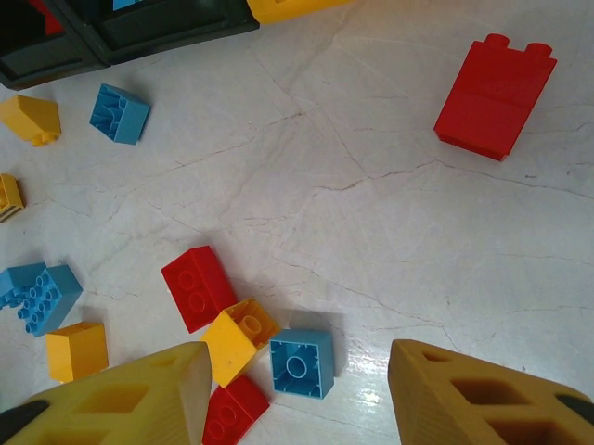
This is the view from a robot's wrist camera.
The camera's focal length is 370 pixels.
**Which object is farther from the gripper's fingertips in 3D space, the red lego at pixel (499, 83) or the red block at pixel (197, 280)?**
the red block

**Given the blue lego at pixel (302, 354), is the red block at pixel (197, 280) down or up from it in the picture?**
up

**From the camera's view, does the red lego at pixel (499, 83) sit to the right or to the left of the yellow lego at pixel (242, 329)?**
right

**Given the yellow lego at pixel (242, 329), is the red lego at pixel (499, 83) down or up from it in the picture?**
up

**Someone wants to drag the blue lego at pixel (302, 354) to the red block at pixel (197, 280). Do they drag it right or left in the picture?**
left

**In camera depth, does carrying the red lego at pixel (499, 83) to the yellow lego at pixel (242, 329) take it farther from the lens or closer to the lens?**
farther

**Does a 20 cm forward stroke of the gripper leave the fingertips short of the blue lego at pixel (302, 354)? Write 1 for yes and 0 for no.**
0

